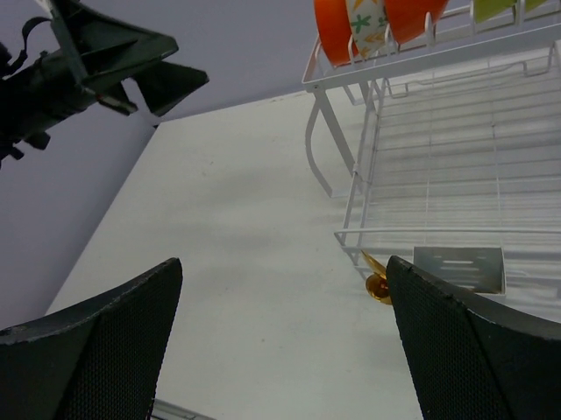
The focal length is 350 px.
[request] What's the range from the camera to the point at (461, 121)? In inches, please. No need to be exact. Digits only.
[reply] 22
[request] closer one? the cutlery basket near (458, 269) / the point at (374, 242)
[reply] cutlery basket near (458, 269)
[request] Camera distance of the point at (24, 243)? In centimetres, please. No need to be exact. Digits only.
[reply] 79
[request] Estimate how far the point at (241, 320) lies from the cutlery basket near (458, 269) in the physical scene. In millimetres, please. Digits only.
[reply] 328
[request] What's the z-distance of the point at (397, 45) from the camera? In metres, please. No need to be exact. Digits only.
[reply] 0.35
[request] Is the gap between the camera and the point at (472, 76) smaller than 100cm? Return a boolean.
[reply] true
